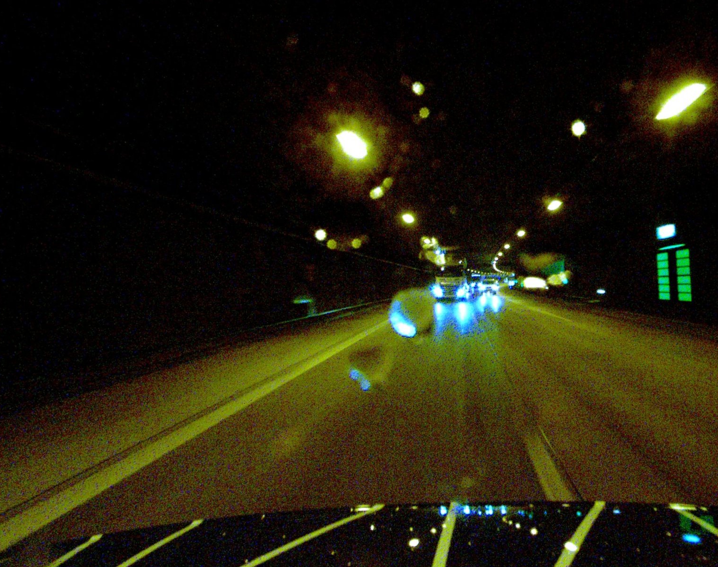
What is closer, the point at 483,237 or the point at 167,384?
the point at 167,384

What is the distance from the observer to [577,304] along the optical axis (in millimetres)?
24528

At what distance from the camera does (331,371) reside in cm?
865

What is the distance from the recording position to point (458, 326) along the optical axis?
50.6 ft

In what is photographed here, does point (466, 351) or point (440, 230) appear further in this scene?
point (440, 230)

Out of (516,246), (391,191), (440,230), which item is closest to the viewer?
(391,191)

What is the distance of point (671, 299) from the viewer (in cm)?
1639

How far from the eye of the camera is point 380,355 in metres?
10.1

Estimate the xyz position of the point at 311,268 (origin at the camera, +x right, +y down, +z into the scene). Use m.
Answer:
(-2.01, -0.66, 20.33)

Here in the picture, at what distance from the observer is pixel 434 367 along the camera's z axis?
832 centimetres

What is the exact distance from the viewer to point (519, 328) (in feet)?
45.8

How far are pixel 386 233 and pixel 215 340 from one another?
1602 cm

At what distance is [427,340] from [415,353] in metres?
2.31

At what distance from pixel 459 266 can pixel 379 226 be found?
14011 millimetres

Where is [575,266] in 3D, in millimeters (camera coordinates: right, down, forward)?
(17391, -1399, 31935)

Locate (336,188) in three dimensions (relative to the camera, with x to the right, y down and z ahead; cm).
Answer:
(-68, -311, 1460)

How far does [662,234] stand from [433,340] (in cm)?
1288

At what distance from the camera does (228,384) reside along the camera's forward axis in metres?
8.07

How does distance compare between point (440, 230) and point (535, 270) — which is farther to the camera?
point (535, 270)

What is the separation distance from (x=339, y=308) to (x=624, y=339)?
1669 cm

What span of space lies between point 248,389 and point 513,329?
30.1ft

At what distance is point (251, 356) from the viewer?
435 inches

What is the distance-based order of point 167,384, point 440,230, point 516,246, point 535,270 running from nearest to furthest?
point 167,384
point 440,230
point 516,246
point 535,270
